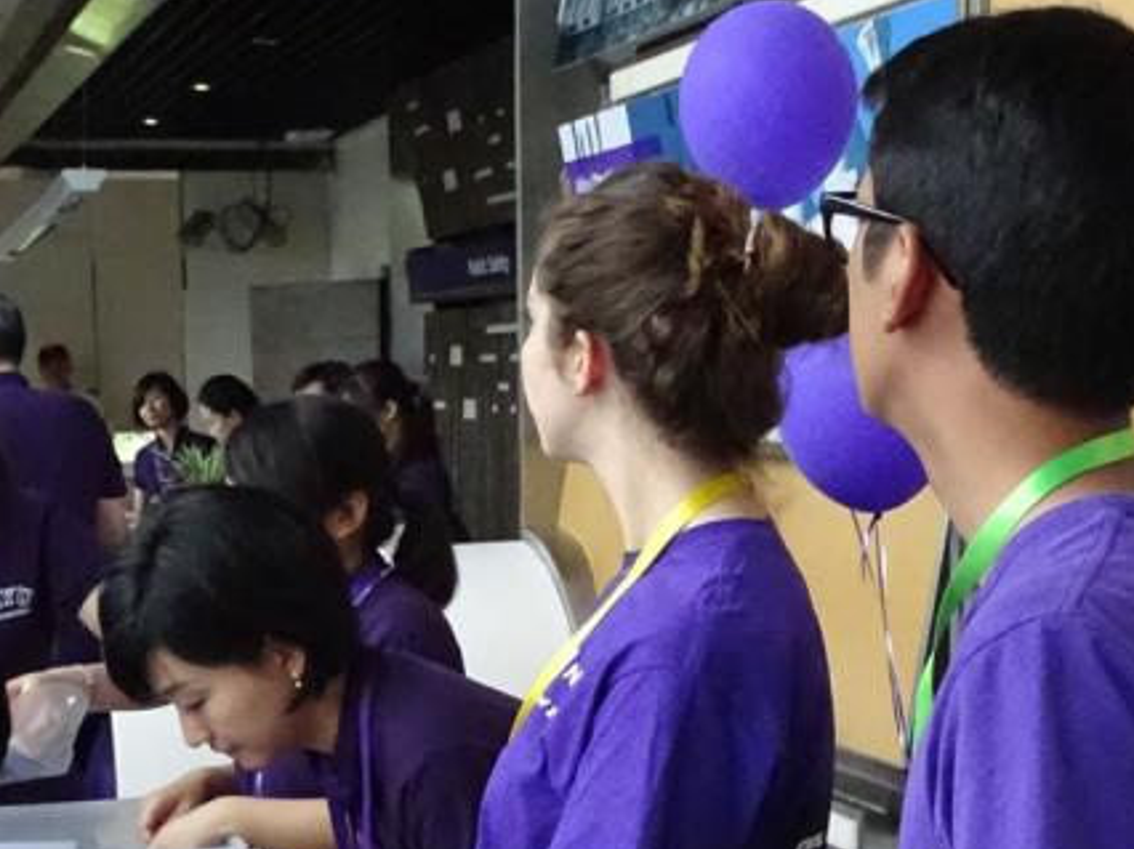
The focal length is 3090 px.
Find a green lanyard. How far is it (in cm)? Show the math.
Location: (999, 538)
Edges: (906, 749), (1127, 427)
Span in pixels = sqrt((1127 - 906)^2 + (749 - 427)^2) = 391 px
Real span: about 19.5 cm
Distance = focal length * real span / span in pixels = 3090 * 19.5 / 391 = 154.1 cm
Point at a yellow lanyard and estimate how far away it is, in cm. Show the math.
Location: (629, 581)
Edges: (512, 735), (728, 472)
Span in pixels = sqrt((728 - 512)^2 + (735 - 472)^2) = 340 px
Real span: about 23.0 cm
Distance = focal length * real span / span in pixels = 3090 * 23.0 / 340 = 209.0 cm
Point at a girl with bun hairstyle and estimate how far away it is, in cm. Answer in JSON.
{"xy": [634, 789], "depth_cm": 193.0}
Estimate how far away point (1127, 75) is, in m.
1.496
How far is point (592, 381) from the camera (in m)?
2.108
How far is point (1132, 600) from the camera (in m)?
1.464
